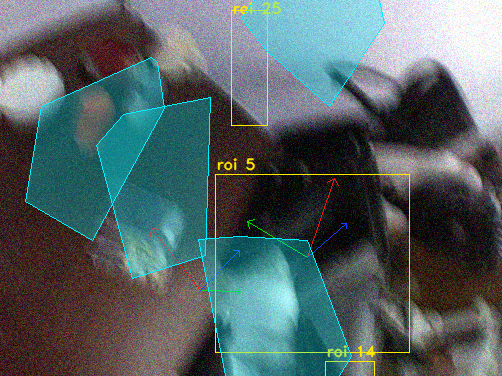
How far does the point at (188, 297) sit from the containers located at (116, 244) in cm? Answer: 15.1 cm
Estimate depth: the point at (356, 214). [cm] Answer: 14.5 cm
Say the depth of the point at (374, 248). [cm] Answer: 14.9 cm
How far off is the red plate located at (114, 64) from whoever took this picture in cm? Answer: 49.4 cm
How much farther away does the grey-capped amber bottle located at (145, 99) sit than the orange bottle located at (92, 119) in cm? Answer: 8.7 cm
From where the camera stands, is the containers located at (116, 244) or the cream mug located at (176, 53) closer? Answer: The containers
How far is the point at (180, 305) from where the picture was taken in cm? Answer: 40.8 cm
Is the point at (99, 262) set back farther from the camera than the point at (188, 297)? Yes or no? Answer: No
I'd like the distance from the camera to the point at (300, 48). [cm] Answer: 60.7 cm
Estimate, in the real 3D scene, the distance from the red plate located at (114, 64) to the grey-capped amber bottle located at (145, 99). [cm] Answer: 19.8 cm
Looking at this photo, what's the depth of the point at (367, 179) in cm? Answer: 13.8 cm
